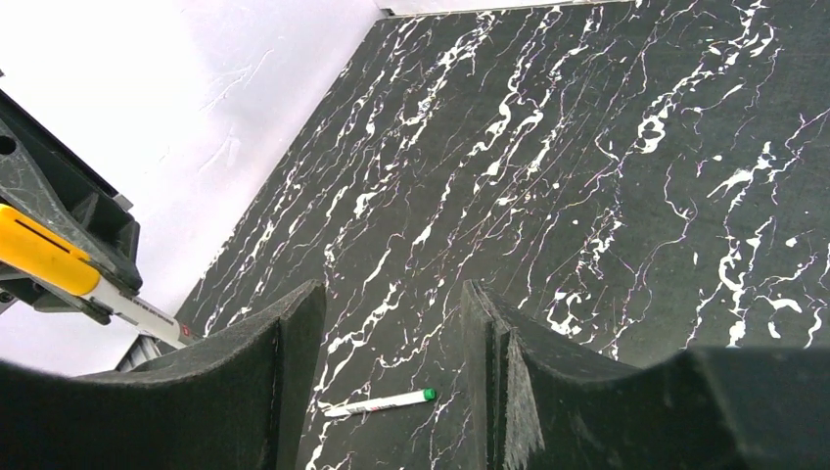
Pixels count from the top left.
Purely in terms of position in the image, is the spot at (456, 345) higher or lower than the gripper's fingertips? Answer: lower
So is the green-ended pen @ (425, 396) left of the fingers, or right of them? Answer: right
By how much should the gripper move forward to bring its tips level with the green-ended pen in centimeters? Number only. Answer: 5.5
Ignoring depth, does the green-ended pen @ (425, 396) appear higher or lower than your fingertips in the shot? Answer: lower
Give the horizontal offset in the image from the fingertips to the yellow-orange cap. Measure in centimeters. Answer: 11.4 left
